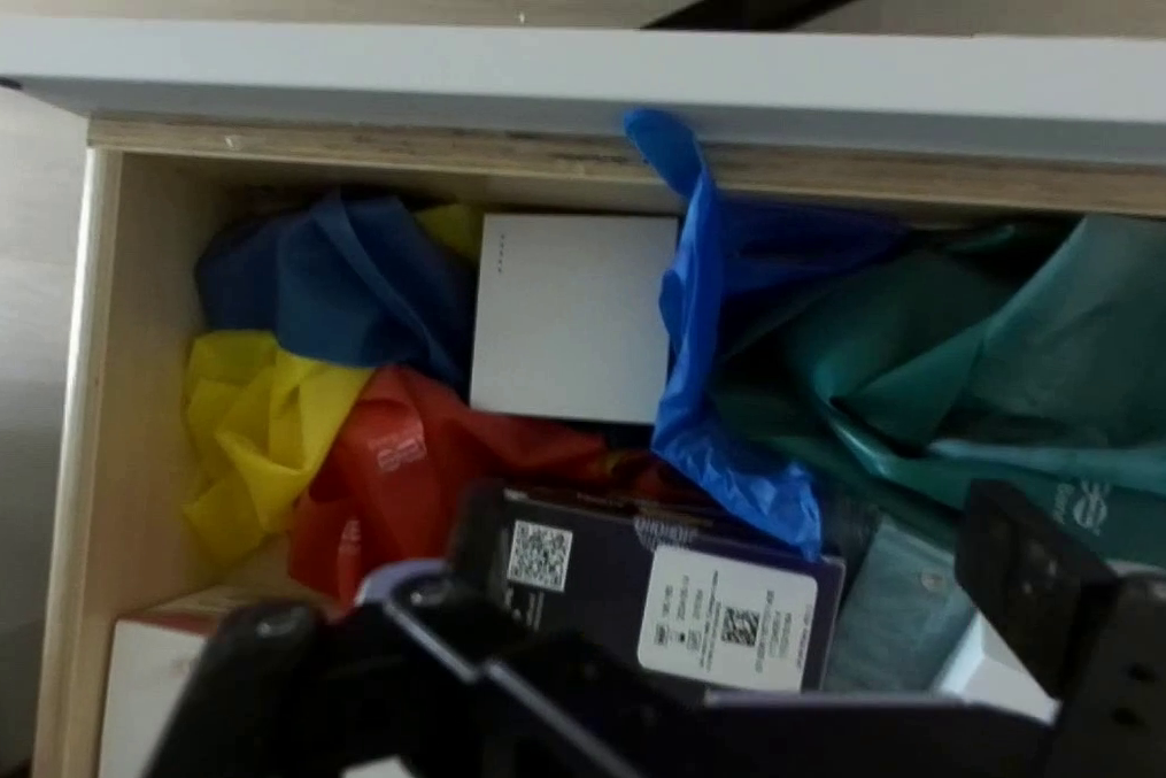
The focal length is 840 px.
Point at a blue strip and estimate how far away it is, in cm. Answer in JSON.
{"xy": [693, 300], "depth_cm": 25.3}
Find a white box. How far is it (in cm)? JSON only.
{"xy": [572, 316], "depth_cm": 30.3}
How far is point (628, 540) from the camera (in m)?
0.26
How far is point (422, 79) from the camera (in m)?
0.24
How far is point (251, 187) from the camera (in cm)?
34.3
